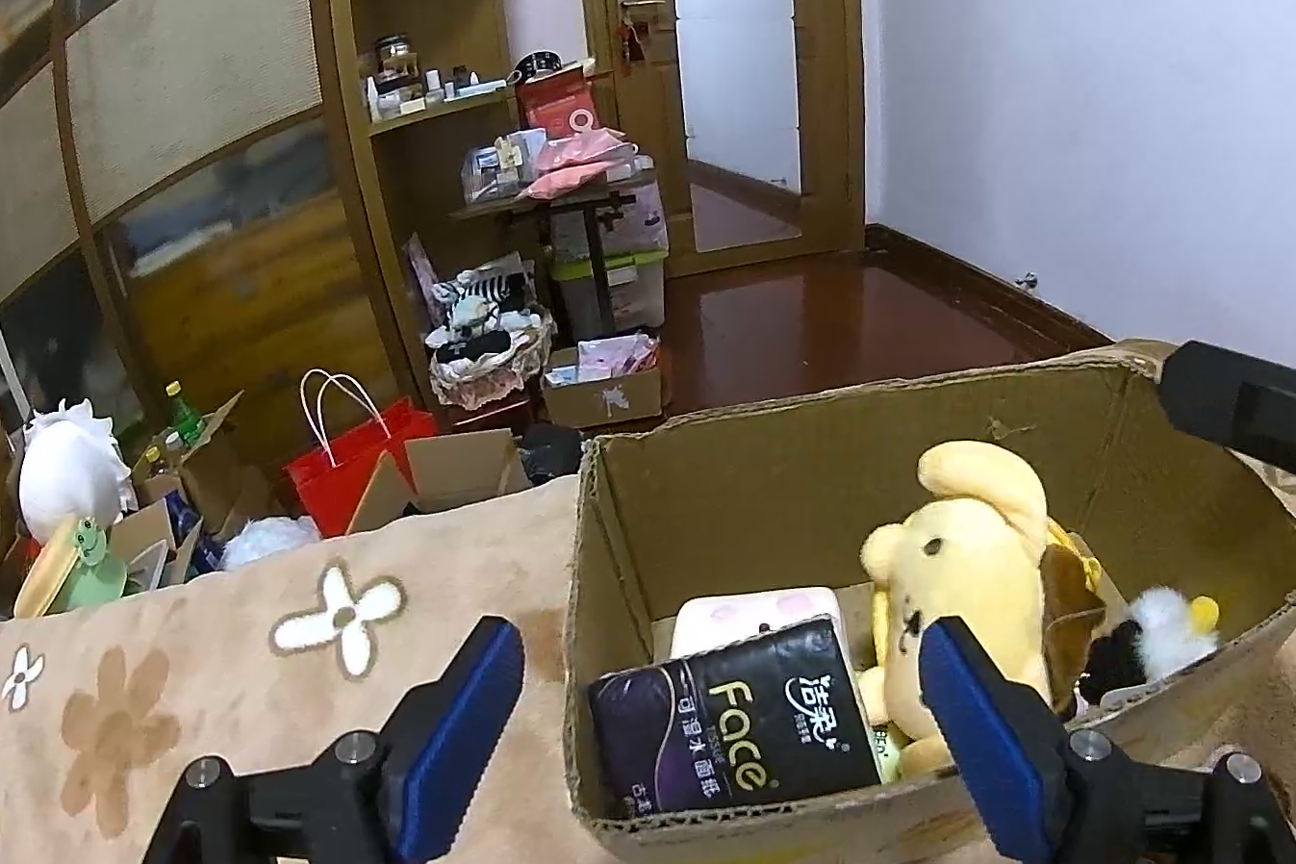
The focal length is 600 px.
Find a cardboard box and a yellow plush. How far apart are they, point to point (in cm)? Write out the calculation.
Cardboard box: at (621, 399), depth: about 117.8 cm
Yellow plush: at (962, 556), depth: about 17.0 cm
Offset across the image: about 32.0 cm
Depth offset = 117.8 - 17.0 = 100.8 cm
Distance = sqrt(offset across the image^2 + depth offset^2) = sqrt(32.0^2 + 100.8^2) = 105.8 cm
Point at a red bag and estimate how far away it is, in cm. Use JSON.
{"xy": [332, 477], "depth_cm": 66.5}
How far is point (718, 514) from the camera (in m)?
0.242
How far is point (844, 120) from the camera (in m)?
1.779
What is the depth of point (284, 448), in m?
1.134
